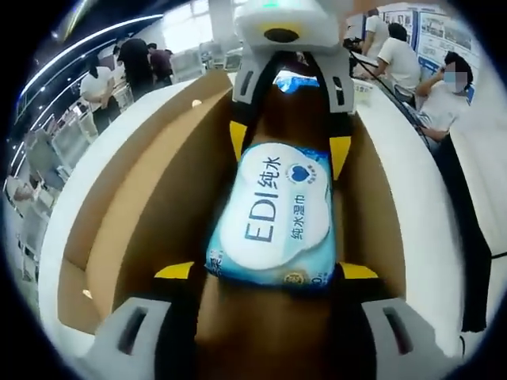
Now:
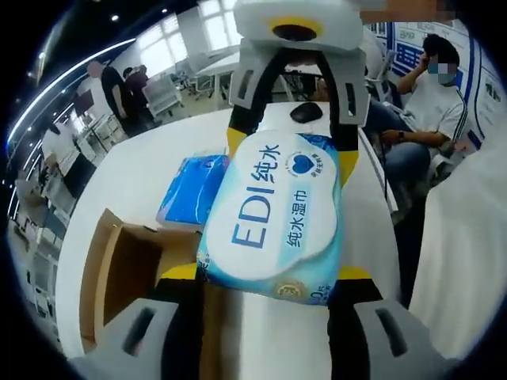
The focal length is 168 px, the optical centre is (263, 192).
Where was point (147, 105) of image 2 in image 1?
[171, 76]
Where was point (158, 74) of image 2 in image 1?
[184, 51]
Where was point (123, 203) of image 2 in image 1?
hidden
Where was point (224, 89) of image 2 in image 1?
hidden
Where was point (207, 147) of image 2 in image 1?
hidden
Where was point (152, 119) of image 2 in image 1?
hidden
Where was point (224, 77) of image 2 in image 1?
hidden
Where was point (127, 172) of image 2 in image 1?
hidden
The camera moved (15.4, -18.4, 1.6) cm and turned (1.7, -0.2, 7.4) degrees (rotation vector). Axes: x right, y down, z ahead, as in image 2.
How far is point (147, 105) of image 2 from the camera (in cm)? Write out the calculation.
Same point in image 1: (171, 76)
Lens distortion: too large to triangulate
Depth by eye ≈ 186.0 cm
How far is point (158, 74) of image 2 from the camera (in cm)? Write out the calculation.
Same point in image 1: (184, 51)
Lens distortion: too large to triangulate
Depth by eye ≈ 284.8 cm
